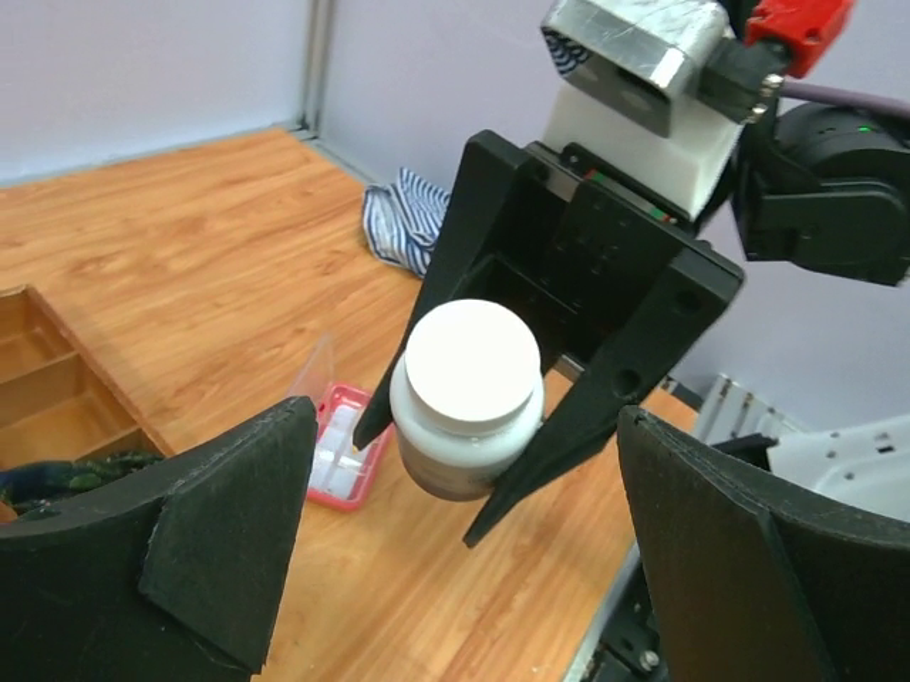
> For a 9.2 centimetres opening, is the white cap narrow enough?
Yep.
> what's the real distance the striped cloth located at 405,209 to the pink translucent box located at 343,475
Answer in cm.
37.9
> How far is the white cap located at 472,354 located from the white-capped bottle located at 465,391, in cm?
1.2
